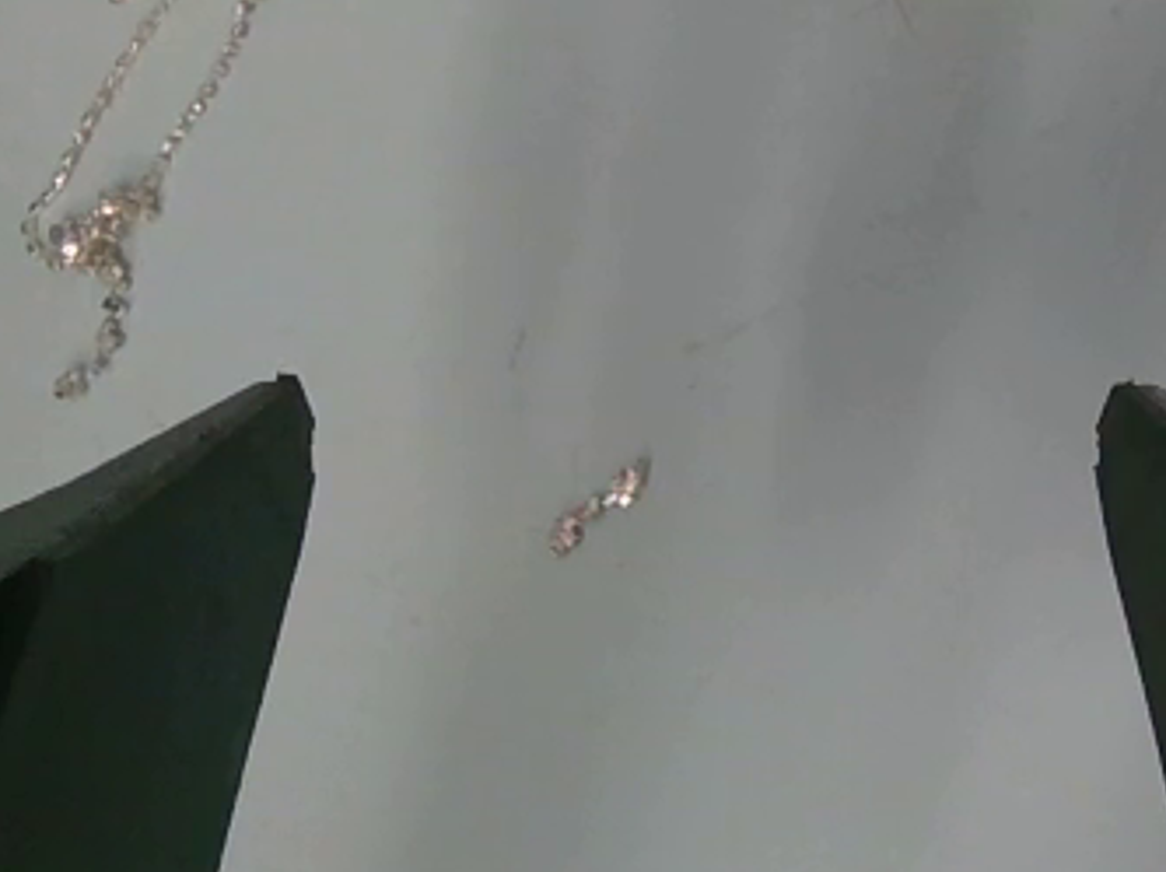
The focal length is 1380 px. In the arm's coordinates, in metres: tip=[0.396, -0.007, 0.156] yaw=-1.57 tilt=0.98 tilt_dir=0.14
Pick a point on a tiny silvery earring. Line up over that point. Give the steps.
Tiny silvery earring: at (85, 239)
Spot straight below the gripper: (843, 387)
Gap right in the image ≈ -0.178 m
Gap up in the image ≈ 0.034 m
Image right, in the arm's axes = (cos(yaw), sin(yaw)) = (cos(-1.57), sin(-1.57)) = (0.001, -1.000)
Image up, in the arm's axes = (-sin(yaw), cos(yaw)) = (1.000, 0.001)
Move = gap right × image right + gap up × image up = -0.178 × (0.001, -1.000) + 0.034 × (1.000, 0.001) = (0.034, 0.178) m
Goal = tip + move = (0.396, -0.007) + (0.034, 0.178) = (0.430, 0.171) m
Distance to move = √(0.034² + 0.178²) = 0.181 m
Already lined up (within 0.02 m)? 0.181 ≥ 0.02, so no
